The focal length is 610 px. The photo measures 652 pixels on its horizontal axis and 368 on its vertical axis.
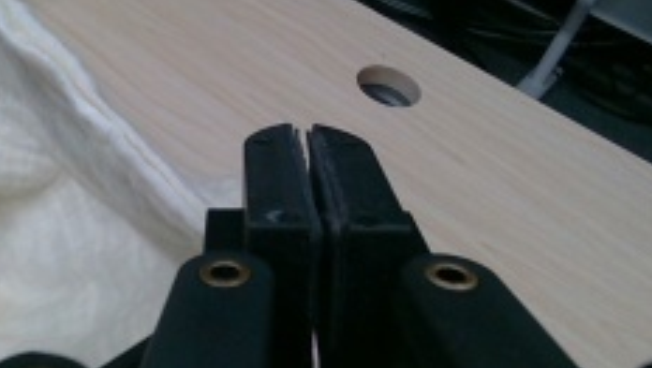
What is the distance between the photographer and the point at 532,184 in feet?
1.409

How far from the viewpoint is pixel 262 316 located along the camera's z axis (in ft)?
0.206

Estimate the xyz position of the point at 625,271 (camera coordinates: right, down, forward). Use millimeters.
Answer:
(175, 50, 394)

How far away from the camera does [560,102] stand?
178.7 cm

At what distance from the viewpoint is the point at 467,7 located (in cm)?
156.2

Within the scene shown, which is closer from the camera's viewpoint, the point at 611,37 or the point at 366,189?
the point at 366,189

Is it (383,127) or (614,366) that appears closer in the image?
(614,366)

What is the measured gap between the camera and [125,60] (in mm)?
409

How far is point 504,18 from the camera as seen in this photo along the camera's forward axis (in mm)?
1946

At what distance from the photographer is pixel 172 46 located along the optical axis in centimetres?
43.4

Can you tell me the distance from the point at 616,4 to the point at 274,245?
1.759 meters

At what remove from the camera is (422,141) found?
430 millimetres

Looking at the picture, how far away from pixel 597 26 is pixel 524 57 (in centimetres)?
21.0

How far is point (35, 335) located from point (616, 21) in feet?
5.588

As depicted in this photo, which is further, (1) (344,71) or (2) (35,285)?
(1) (344,71)

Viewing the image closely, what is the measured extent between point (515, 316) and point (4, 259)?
0.752 feet

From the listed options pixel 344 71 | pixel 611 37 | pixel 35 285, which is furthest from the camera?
pixel 611 37

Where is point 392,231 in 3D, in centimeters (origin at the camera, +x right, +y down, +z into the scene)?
(0.8, 0.5, 7.5)

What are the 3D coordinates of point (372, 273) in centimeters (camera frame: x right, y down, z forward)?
(0.5, 1.1, 7.6)

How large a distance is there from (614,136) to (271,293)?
1.837 meters

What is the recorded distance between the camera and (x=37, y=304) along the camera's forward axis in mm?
238

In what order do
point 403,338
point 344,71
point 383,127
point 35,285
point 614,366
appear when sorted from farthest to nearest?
point 344,71
point 383,127
point 614,366
point 35,285
point 403,338

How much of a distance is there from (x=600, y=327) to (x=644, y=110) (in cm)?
169.3
